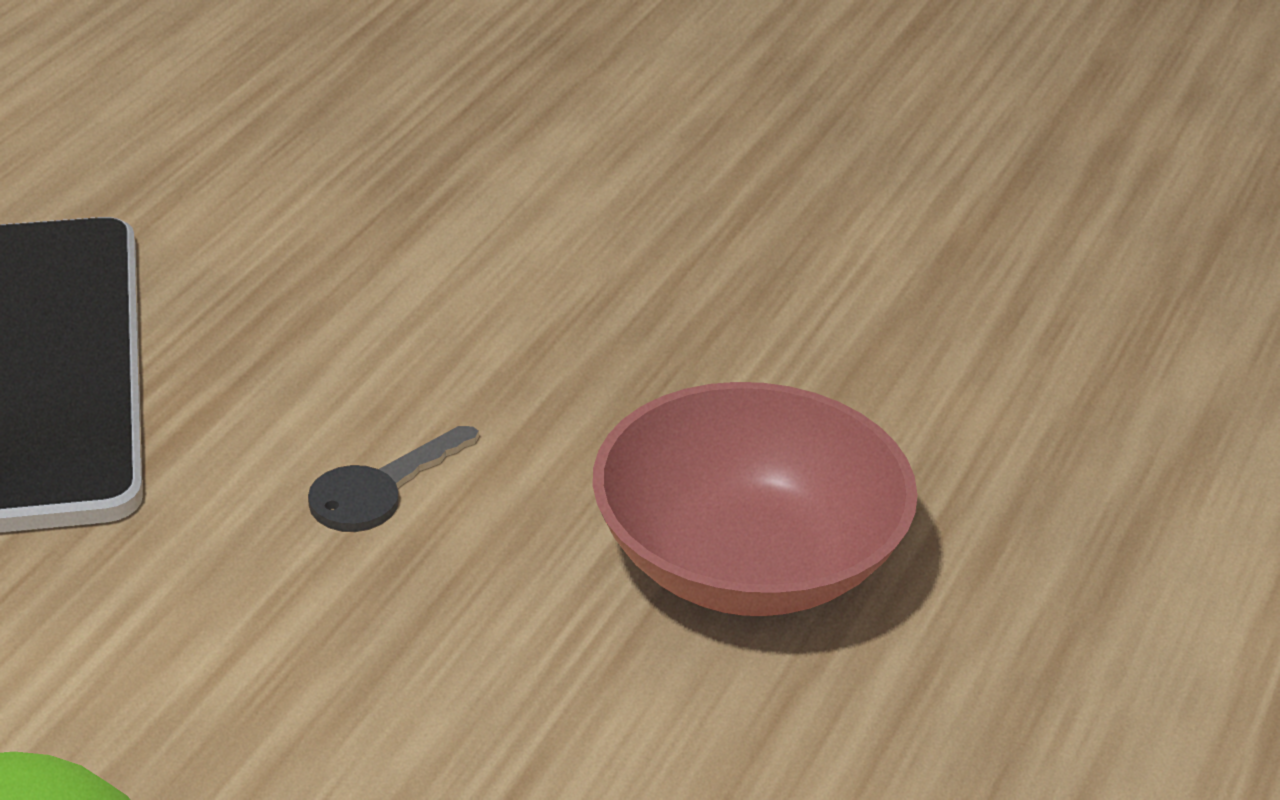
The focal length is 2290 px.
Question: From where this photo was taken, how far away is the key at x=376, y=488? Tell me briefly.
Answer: The camera is 0.646 metres from the key at x=376, y=488.

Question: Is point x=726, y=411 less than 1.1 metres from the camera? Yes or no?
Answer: Yes.

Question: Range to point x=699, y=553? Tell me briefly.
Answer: Looks like 0.628 metres.

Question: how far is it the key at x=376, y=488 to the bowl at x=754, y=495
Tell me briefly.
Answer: That's roughly 0.107 metres.

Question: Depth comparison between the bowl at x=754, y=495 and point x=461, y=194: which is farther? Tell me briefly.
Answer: My answer is point x=461, y=194.

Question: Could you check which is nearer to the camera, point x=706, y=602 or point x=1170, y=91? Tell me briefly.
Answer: It's point x=706, y=602.

